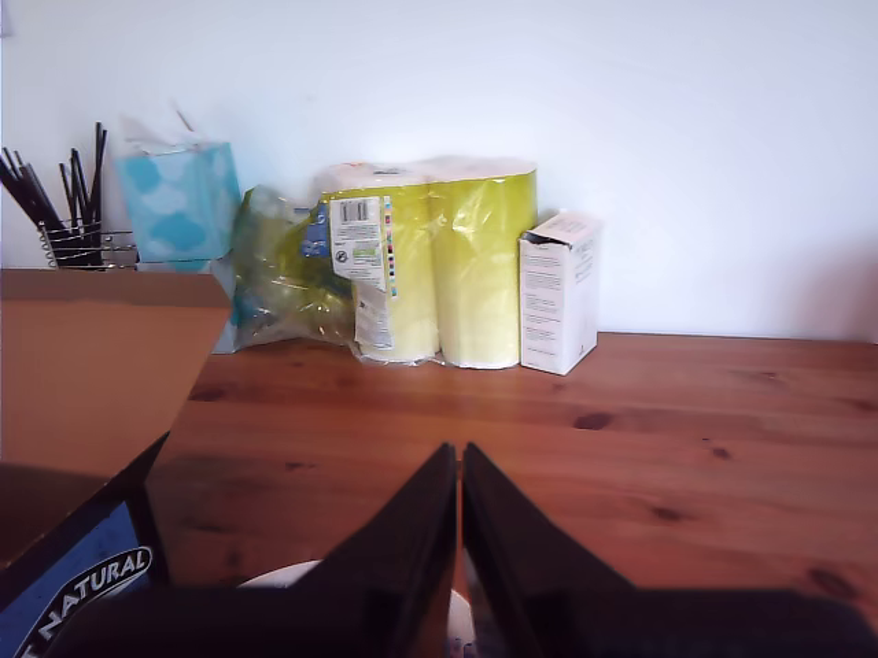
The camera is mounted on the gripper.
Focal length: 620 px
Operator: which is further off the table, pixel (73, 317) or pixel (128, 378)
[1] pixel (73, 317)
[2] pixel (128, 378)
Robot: [1] pixel (73, 317)
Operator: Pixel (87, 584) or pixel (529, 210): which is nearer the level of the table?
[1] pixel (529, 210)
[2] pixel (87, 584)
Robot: [2] pixel (87, 584)
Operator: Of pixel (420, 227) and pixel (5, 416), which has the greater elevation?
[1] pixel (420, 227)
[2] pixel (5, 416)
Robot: [1] pixel (420, 227)
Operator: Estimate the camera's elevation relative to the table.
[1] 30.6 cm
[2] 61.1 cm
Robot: [1] 30.6 cm
